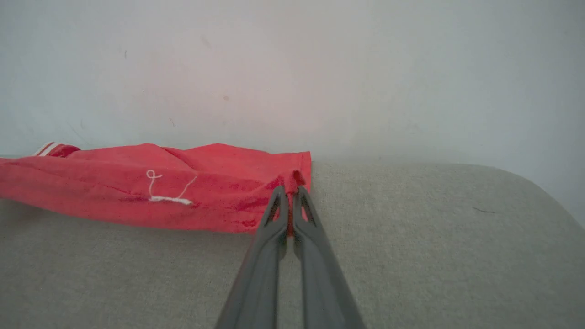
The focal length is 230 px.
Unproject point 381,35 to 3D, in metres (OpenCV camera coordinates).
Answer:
(0.111, -0.158, 0.275)

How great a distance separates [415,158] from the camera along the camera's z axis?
0.386 m

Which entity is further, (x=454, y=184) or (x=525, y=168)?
(x=525, y=168)

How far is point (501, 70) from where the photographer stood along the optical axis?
0.276 m

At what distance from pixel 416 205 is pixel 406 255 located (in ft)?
0.230

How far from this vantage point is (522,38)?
9.82 inches

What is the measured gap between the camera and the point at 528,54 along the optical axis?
25.9 cm

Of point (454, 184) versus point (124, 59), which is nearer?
point (454, 184)

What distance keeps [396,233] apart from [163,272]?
21.6 cm

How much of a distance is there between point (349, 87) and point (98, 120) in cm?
48.9

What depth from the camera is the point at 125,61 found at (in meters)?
0.347

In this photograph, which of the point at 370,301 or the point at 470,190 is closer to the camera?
the point at 370,301

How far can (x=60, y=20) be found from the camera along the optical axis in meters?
0.315

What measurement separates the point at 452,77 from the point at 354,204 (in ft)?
0.715

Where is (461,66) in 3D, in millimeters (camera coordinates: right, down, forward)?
(218, -125, 282)

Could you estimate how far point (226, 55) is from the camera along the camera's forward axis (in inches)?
12.55

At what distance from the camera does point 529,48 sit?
0.255 metres

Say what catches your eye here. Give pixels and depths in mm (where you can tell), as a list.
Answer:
- garment (137, 188)
- pale wall (366, 69): 304 mm
